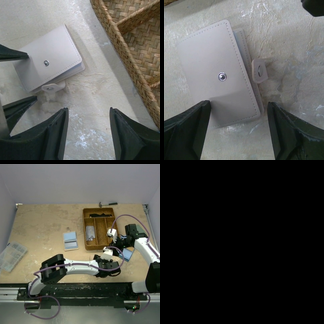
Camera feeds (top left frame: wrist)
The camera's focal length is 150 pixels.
how far forward must the claw go to be level with the holder @ x=48, y=63
=> 9.9 centimetres.
The holder @ x=48, y=63: left or right of the hand?
=> Left.
